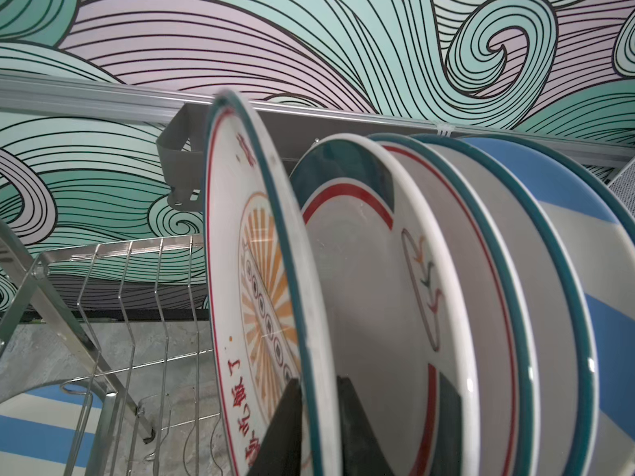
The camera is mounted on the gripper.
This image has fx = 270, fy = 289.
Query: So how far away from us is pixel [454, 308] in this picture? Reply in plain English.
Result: Relative to the camera, pixel [454, 308] sits at a depth of 7.4 centimeters.
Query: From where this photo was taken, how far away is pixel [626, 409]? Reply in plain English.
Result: Relative to the camera, pixel [626, 409] sits at a depth of 9.7 centimeters.
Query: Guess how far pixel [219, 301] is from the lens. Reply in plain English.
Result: The scene depth at pixel [219, 301] is 18.5 centimeters.
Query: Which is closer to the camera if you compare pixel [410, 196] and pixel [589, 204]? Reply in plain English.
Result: Of pixel [410, 196] and pixel [589, 204], the one in front from the camera's view is pixel [410, 196].
